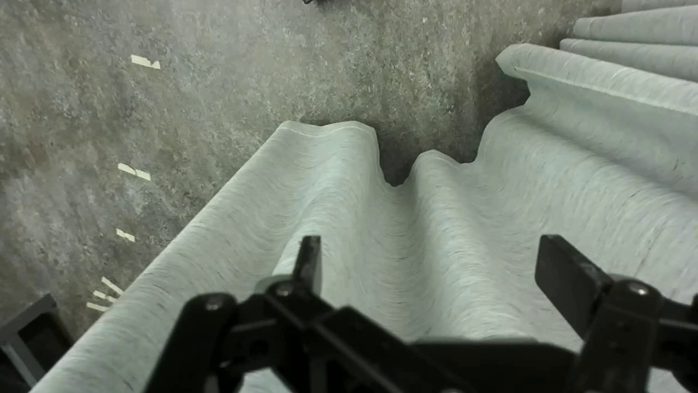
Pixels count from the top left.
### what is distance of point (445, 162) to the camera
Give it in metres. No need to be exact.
Approx. 1.09 m

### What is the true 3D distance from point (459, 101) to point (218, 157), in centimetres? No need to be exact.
Approx. 90 cm

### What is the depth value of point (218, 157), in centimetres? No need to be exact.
Approx. 152 cm

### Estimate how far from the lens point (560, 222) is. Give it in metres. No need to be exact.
Approx. 0.64 m

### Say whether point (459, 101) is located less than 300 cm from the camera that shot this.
Yes

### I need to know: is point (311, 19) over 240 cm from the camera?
No

